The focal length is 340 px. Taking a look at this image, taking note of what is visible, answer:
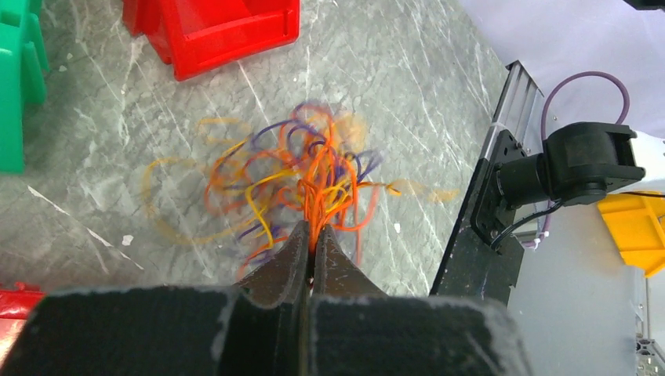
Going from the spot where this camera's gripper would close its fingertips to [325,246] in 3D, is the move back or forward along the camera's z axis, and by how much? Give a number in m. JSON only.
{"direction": "back", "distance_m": 0.039}

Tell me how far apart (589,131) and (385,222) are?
0.248m

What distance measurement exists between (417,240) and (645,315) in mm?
658

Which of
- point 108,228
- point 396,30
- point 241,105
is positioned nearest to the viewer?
point 108,228

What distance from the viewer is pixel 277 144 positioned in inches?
11.80

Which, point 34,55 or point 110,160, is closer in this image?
point 34,55

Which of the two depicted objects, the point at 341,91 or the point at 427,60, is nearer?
the point at 341,91

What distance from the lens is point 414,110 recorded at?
42.0cm

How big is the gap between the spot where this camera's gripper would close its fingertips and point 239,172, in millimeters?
145

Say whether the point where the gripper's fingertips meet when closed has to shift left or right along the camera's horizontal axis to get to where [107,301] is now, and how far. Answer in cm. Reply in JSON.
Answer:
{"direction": "left", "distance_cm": 1.6}

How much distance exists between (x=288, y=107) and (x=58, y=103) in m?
0.170

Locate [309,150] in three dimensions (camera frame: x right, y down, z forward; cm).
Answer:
(-2.1, -3.8, 31.7)

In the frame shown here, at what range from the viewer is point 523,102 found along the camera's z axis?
0.597 m

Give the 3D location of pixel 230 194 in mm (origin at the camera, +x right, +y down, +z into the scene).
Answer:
(-79, 3, 265)

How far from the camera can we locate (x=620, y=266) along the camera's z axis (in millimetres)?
671

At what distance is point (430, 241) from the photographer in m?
0.379

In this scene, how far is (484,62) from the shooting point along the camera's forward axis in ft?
1.830

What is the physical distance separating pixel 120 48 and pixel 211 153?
98 mm

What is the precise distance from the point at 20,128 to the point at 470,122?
1.593 ft

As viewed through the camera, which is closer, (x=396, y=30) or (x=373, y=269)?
(x=373, y=269)

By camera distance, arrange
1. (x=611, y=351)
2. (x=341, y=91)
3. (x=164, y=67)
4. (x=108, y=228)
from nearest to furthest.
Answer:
(x=108, y=228), (x=164, y=67), (x=341, y=91), (x=611, y=351)

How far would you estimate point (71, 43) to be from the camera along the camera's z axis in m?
0.228

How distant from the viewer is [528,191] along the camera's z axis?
1.413 ft

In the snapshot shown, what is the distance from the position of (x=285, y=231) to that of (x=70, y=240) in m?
0.145

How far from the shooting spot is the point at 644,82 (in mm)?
556

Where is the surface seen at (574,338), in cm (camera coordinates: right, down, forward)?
(36.5, 22.2, 50.3)

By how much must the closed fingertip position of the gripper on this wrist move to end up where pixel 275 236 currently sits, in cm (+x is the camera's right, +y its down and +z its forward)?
(-4.0, 2.1, 12.8)
